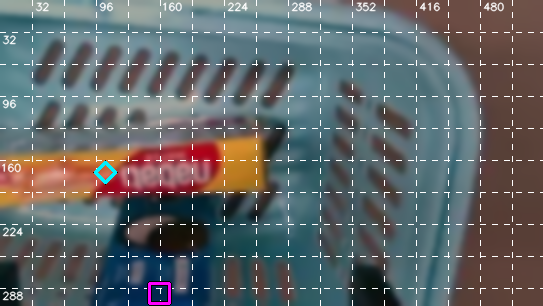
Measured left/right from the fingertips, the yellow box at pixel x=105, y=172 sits 6 cm to the left.
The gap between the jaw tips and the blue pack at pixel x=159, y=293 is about 14 cm.
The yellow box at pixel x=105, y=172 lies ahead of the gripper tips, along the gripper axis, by 19 cm.
